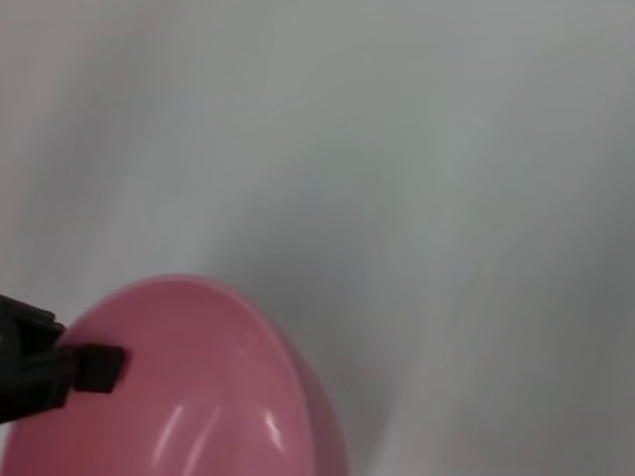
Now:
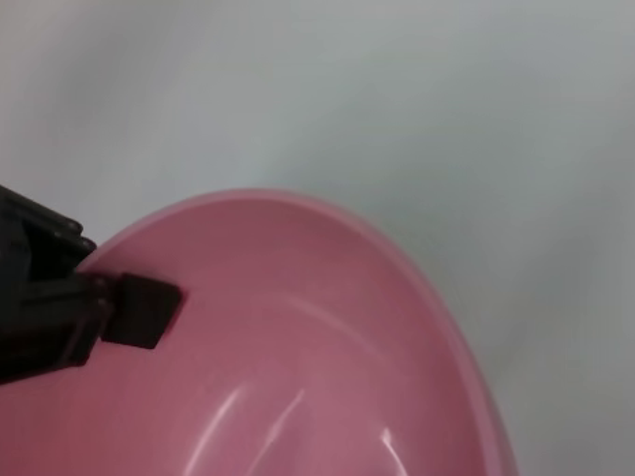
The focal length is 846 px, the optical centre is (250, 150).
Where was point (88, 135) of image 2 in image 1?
[90, 198]
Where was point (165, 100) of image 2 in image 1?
[152, 160]
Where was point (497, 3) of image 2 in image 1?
[419, 48]
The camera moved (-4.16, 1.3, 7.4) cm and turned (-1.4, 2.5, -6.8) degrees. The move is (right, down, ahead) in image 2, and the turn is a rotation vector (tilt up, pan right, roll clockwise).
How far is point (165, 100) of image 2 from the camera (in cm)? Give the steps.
Same point in image 1: (152, 160)
Lens distortion: small
Without the rotation = (152, 160) rotated by (1.4, -2.5, 6.8) degrees = (115, 125)
Disparity in x = 115 − 165 = -50 px
Pixels from centre = 115 − 250 = -135 px
Depth = (focal length × move right − pixels from centre × move ahead) ÷ disparity = (846 × (-4.16) − (-135) × 7.4) ÷ (-50) = (-3519.36 − (-999)) ÷ (-50) = -2520.36 ÷ (-50) = 50.4 cm
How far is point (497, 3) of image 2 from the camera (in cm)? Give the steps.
Same point in image 1: (419, 48)
Lens distortion: small
Without the rotation = (419, 48) rotated by (1.4, -2.5, 6.8) degrees = (393, 46)
Disparity in x = 393 − 497 = -104 px
Pixels from centre = 393 − 250 = 143 px
Depth = (focal length × move right − pixels from centre × move ahead) ÷ disparity = (846 × (-4.16) − 143 × 7.4) ÷ (-104) = (-3519.36 − 1058.2) ÷ (-104) = -4577.56 ÷ (-104) = 44.0 cm
